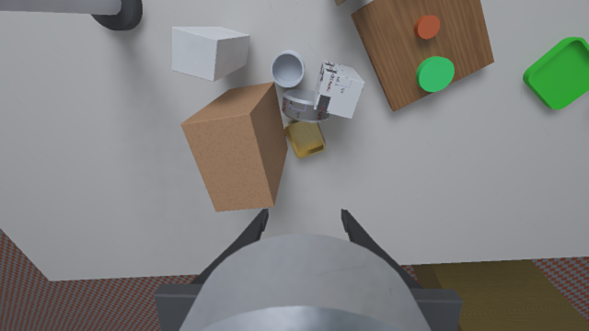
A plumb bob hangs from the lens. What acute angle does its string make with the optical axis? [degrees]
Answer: 29
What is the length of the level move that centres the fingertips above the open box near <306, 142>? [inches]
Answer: 3
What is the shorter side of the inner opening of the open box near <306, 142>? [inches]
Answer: 2
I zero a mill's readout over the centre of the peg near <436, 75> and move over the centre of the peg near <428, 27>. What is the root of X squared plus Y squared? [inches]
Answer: 3
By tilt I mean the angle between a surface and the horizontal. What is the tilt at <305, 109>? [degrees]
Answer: 2
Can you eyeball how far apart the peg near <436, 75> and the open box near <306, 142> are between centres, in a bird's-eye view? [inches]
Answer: 9
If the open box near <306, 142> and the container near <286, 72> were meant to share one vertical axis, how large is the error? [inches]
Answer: 5
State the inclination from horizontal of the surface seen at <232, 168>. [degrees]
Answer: 0
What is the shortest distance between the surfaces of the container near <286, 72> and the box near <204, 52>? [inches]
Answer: 2
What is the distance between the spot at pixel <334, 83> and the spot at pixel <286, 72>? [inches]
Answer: 6
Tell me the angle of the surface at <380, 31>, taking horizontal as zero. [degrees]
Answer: 0
